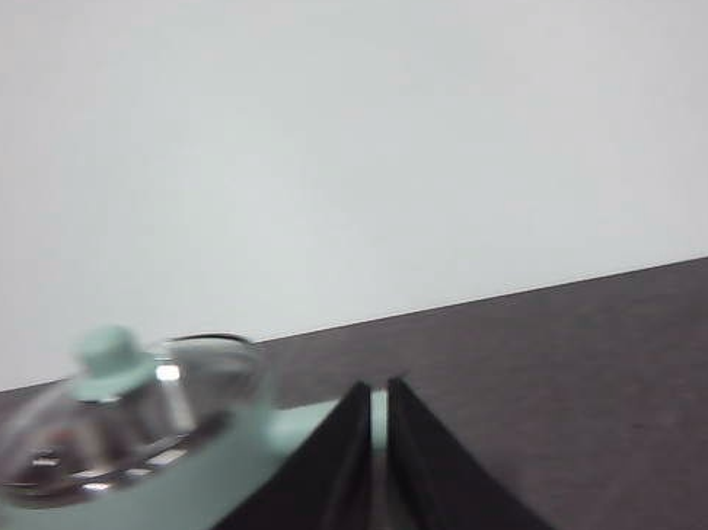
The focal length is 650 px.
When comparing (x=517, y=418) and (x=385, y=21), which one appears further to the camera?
(x=385, y=21)

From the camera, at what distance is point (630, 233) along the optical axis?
710 mm

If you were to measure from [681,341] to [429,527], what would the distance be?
1.813ft

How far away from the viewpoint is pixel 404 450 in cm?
9.5

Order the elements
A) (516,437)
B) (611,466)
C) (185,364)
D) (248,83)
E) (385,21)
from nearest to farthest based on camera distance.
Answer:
(185,364)
(611,466)
(516,437)
(385,21)
(248,83)

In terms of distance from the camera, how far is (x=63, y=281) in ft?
2.777

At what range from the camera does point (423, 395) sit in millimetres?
595

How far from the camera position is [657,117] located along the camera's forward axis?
0.667 meters

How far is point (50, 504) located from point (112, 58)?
556mm

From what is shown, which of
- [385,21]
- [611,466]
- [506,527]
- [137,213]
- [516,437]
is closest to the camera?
[506,527]

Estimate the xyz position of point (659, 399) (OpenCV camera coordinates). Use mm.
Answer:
(229, 101, 492)

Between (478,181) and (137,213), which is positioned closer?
(478,181)

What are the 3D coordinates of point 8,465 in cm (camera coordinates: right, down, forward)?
(-18.5, 10.7, 36.4)

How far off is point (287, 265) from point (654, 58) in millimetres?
459

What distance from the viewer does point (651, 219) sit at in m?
0.701

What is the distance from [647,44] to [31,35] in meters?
0.665

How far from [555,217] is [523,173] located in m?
0.061

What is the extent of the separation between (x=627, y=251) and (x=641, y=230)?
27 millimetres

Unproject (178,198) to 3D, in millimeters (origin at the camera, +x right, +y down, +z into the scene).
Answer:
(-208, -79, 784)

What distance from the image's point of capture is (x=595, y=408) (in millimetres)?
505

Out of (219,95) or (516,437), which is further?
(219,95)

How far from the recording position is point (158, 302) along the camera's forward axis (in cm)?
83.5

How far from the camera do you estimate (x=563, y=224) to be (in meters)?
0.719
